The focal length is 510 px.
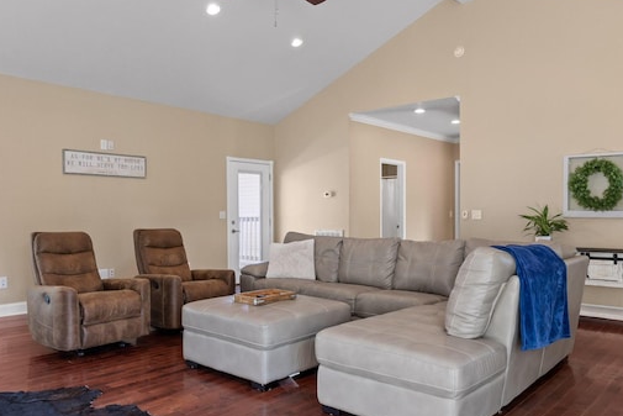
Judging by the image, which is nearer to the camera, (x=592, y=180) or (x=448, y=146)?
(x=592, y=180)

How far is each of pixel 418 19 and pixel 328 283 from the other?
3938 millimetres

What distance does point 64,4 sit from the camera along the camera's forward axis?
15.3 feet

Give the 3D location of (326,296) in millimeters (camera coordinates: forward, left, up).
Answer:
(4466, -129, -781)

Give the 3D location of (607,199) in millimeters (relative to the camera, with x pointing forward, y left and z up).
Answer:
(5403, -3098, 90)

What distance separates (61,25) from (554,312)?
16.1ft

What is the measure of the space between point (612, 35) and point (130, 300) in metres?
5.46

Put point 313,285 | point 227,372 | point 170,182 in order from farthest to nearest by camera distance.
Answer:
point 170,182 > point 313,285 > point 227,372

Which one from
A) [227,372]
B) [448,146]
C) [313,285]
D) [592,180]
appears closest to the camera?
[227,372]

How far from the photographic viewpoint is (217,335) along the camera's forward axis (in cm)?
346

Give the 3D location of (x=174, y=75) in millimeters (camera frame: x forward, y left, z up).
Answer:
(6298, 1707, 1643)

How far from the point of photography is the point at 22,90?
18.1 feet

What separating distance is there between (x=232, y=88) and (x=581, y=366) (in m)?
5.25

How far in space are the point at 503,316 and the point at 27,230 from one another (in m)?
5.00

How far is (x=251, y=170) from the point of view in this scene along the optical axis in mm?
8062

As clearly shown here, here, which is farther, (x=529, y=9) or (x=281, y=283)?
(x=529, y=9)

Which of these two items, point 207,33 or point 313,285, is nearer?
point 313,285

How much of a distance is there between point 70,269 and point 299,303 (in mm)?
2252

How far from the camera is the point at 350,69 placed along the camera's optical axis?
7475mm

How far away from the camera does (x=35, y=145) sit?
18.4ft

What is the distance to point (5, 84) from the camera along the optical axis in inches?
213

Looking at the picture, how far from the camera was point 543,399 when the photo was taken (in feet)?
10.2

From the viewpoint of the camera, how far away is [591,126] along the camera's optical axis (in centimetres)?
557
